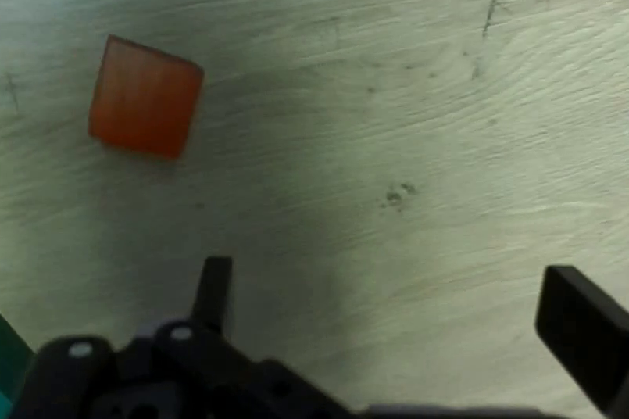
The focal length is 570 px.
<question>How much is the width of the orange block? Round it.</question>
<answer>roughly 4 centimeters</answer>
<question>Looking at this photo, what's the depth of the orange block? Round it.</question>
<answer>Approximately 22 centimeters.</answer>
